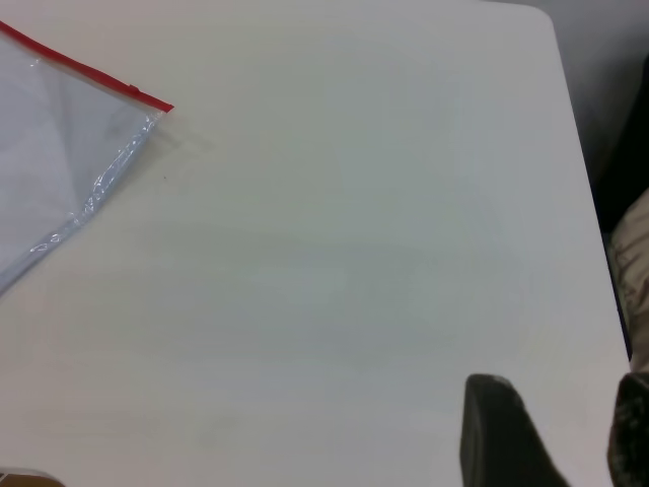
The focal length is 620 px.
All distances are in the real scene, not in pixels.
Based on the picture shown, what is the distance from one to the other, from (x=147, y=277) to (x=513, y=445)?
1.513 feet

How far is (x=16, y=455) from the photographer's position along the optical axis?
443mm

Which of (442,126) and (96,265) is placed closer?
(96,265)

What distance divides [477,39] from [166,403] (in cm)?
51.7

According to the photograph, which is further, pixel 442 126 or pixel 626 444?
pixel 442 126

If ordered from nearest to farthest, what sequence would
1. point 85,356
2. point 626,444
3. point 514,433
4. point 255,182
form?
1. point 514,433
2. point 626,444
3. point 85,356
4. point 255,182

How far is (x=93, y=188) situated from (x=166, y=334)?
0.161m

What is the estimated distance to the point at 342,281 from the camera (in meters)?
0.532

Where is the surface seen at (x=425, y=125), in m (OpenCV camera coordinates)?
(0.109, -0.126, 0.631)

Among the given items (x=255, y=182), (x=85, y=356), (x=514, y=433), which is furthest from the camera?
(x=255, y=182)

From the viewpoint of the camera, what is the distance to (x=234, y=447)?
1.494 ft

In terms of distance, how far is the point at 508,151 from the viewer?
620 millimetres

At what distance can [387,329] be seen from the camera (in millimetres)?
512

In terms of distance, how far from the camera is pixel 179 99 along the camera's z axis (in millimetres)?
624

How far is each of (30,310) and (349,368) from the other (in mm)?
260

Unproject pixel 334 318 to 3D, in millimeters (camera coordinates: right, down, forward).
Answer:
(13, 58, 514)

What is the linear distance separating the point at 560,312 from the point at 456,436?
0.485 ft

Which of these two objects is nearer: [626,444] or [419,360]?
[626,444]

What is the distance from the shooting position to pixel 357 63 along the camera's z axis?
26.37 inches

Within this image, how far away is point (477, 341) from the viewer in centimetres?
51.2

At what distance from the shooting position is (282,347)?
0.498 metres

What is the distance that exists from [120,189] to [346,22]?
323 millimetres

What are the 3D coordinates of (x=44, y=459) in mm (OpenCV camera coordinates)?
(-196, 150, 443)
